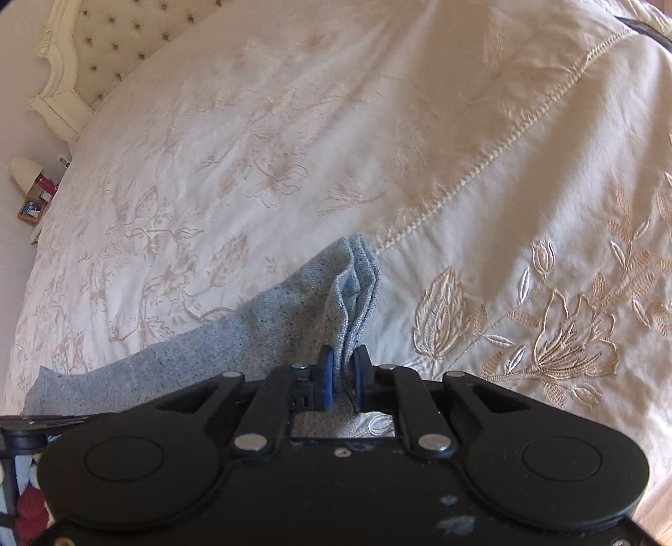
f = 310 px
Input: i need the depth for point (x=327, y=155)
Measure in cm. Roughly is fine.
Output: 32 centimeters
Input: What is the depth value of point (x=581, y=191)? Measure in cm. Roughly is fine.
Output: 15 centimeters
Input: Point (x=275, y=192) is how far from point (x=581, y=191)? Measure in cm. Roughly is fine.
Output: 29 centimeters
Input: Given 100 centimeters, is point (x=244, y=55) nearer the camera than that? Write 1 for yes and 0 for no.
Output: 1
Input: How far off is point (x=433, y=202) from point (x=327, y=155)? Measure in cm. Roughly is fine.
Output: 16 centimeters
